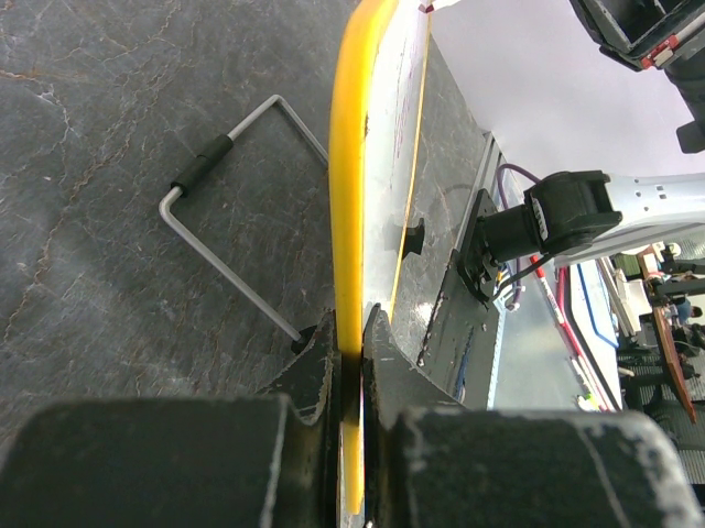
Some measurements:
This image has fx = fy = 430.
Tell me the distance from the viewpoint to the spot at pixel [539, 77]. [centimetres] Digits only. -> 68.6
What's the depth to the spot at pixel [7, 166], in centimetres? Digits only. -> 16.9
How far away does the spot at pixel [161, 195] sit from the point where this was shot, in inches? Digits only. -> 8.7
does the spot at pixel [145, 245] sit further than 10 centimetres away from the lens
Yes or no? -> Yes.
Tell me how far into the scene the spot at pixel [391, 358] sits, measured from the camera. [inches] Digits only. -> 3.9
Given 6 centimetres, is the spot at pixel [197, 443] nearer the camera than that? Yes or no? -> Yes.
